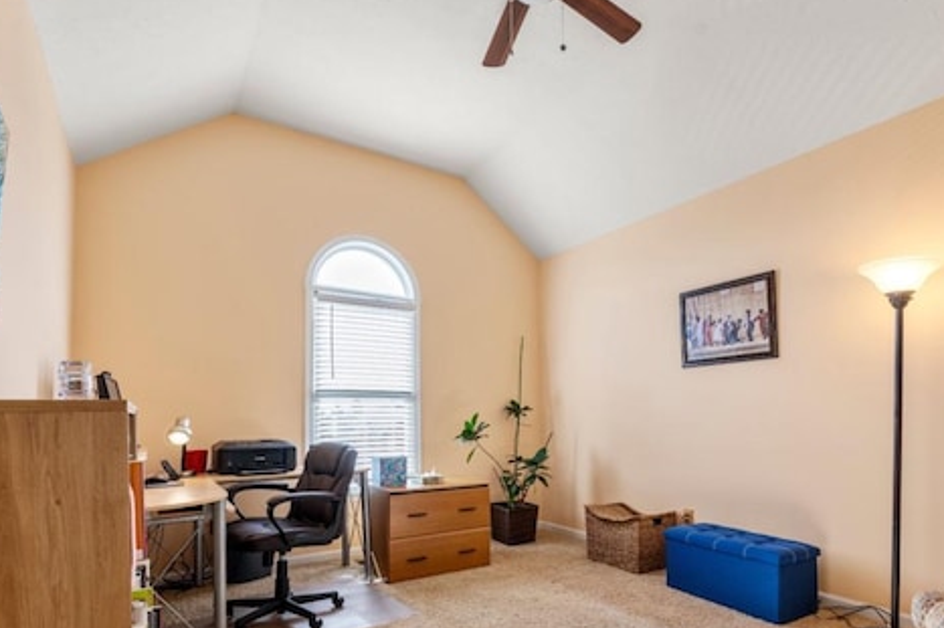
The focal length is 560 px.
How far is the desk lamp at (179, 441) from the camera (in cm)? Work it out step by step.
Edge pixels: (188, 416), (178, 471)
Actual size ≈ 33.7 cm
Apparent size = √((188 − 178)² + (471 − 416)²) = 56 px
Distance = focal length × actual size ÷ apparent size = 560 × 33.7 ÷ 56 = 337.0 cm
